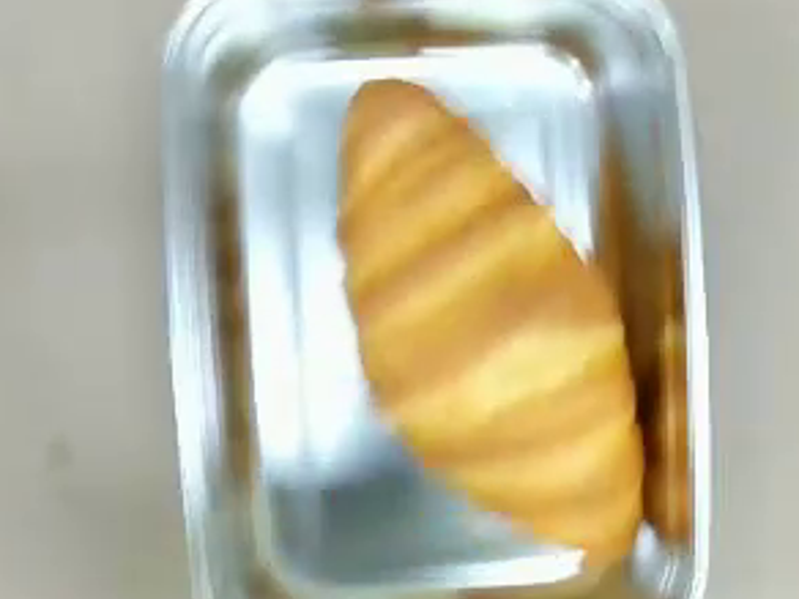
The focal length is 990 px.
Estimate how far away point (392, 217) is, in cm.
24.9
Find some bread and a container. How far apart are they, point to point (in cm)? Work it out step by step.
Bread: pixel (485, 324), depth ≈ 23.9 cm
Container: pixel (346, 578), depth ≈ 28.9 cm
Gap in the image plane ≈ 7.9 cm
Depth gap = 28.9 - 23.9 = 5.0 cm
Distance = √(gap in the image plane² + depth gap²) = √(7.9² + 5.0²) = 9.3 cm
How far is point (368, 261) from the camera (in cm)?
25.2
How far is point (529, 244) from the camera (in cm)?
24.2
